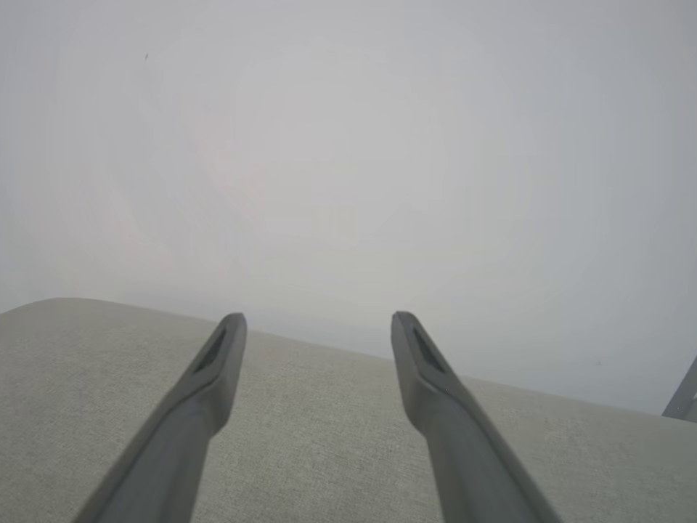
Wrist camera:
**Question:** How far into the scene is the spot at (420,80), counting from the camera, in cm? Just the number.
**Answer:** 41.3

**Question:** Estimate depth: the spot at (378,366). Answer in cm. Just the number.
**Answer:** 40.1

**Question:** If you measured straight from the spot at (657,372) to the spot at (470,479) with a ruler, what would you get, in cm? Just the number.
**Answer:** 57.8

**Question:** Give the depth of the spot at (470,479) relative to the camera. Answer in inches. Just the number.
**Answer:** 2.5

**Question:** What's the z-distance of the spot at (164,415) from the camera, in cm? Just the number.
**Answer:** 6.8

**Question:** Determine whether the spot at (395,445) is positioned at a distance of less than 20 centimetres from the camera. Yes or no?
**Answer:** no

